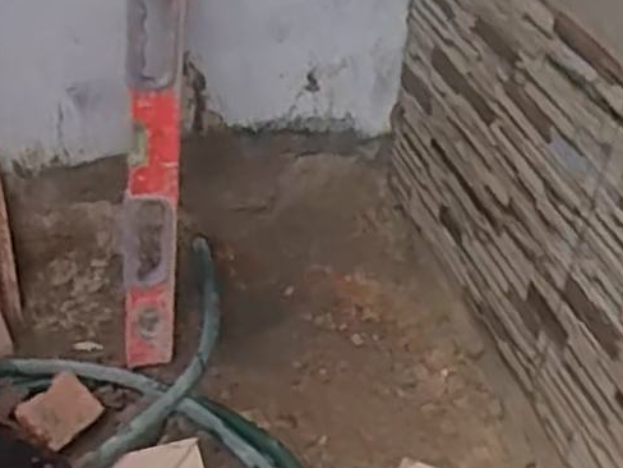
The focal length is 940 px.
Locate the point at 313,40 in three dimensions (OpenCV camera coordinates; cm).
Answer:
(0.2, -22.4, 109.3)

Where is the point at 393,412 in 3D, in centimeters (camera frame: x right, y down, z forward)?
(9.7, 21.0, 111.3)

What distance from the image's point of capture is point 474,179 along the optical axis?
1.04 metres

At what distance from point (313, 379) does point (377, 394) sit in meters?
0.08

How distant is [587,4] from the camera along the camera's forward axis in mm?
805

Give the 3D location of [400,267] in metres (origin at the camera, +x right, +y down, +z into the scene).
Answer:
(0.118, 0.045, 1.256)

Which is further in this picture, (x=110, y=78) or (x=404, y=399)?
(x=404, y=399)

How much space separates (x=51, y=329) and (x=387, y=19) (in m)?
0.56

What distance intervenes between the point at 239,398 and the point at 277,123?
34.0 cm

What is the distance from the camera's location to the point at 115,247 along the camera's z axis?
1.22 m

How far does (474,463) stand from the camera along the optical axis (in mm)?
1031

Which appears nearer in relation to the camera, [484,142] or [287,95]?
[484,142]

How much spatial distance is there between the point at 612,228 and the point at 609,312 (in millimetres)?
76

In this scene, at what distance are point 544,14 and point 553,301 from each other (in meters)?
0.27

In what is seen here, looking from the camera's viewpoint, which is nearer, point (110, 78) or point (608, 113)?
point (608, 113)

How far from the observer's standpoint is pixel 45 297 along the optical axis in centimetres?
118.0

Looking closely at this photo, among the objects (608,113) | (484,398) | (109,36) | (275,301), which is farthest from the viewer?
(275,301)

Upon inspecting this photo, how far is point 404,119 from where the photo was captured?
1.18 m

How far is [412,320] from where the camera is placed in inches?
47.53

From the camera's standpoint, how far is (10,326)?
3.792ft

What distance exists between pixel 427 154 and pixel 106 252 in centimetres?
43.1

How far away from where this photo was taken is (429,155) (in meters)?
1.16

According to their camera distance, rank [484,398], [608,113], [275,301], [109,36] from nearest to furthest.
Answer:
[608,113] < [109,36] < [484,398] < [275,301]
